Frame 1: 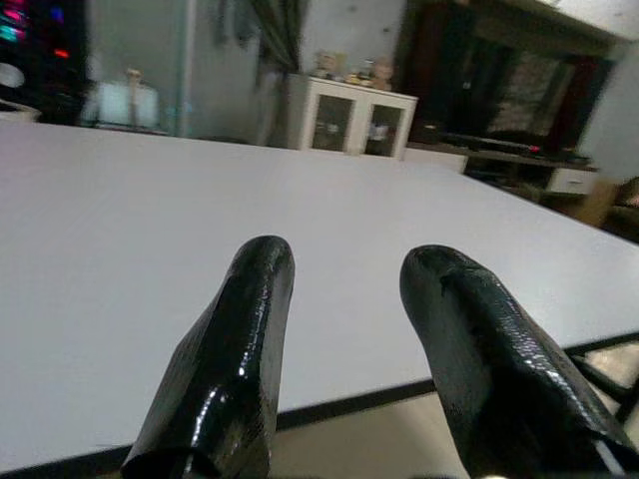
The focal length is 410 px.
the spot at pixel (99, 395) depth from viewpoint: 0.18 m
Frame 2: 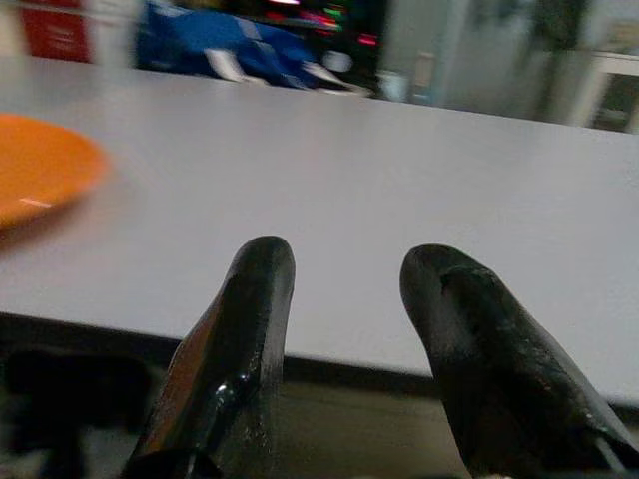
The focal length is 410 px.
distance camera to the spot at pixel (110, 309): 0.17 m
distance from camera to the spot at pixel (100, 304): 0.17 m
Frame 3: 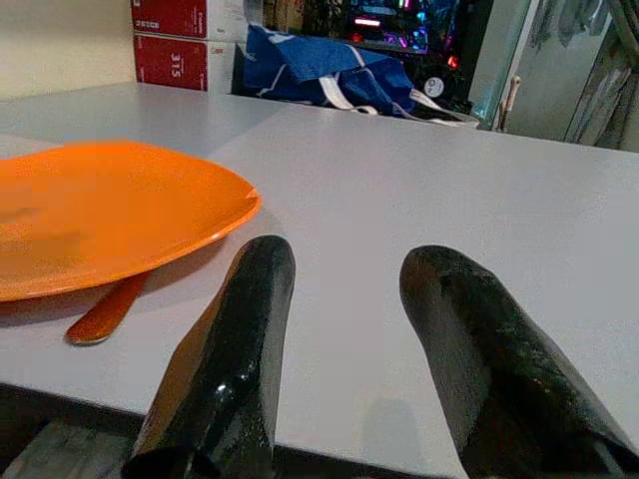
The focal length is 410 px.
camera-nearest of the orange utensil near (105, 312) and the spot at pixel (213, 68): the orange utensil near (105, 312)
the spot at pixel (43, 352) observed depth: 0.17 m
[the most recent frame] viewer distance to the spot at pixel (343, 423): 0.15 m
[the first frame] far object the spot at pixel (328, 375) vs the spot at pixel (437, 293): the spot at pixel (328, 375)
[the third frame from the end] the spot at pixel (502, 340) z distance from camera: 0.06 m
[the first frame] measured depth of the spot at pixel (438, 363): 0.08 m
